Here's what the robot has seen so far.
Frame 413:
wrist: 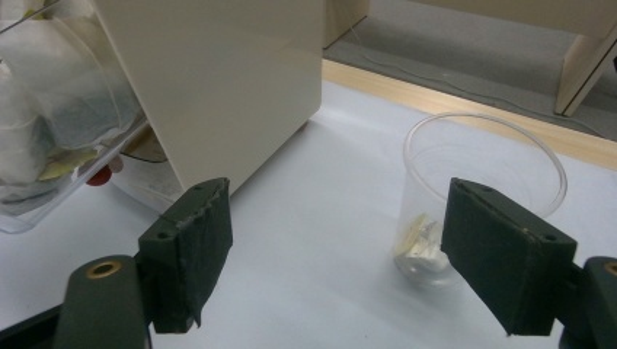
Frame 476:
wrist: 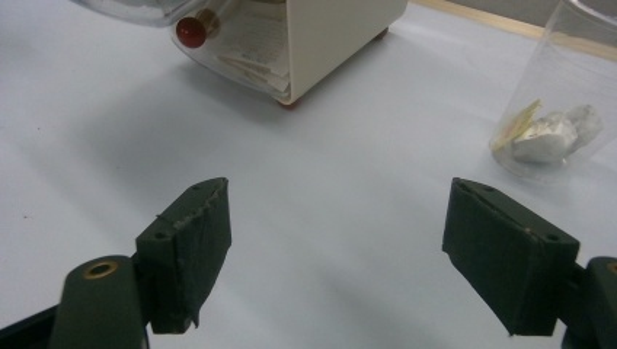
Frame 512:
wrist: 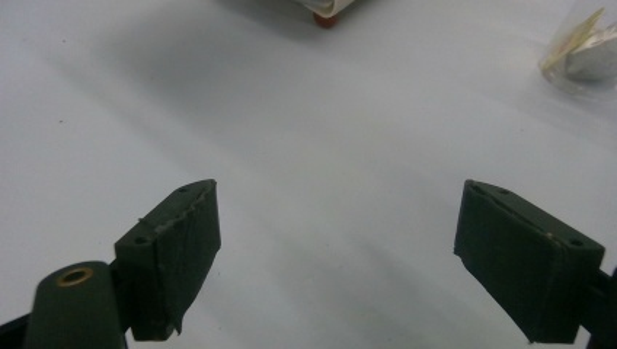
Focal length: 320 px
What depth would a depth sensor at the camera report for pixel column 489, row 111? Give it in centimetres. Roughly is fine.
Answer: 18
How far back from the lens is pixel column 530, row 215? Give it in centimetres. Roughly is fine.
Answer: 7
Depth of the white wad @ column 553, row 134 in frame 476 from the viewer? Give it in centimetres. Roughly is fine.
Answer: 17
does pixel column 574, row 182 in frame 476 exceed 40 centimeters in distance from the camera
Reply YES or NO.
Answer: NO
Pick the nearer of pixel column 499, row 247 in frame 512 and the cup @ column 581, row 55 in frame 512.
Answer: pixel column 499, row 247 in frame 512
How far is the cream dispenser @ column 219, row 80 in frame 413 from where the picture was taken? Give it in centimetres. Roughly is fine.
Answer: 17
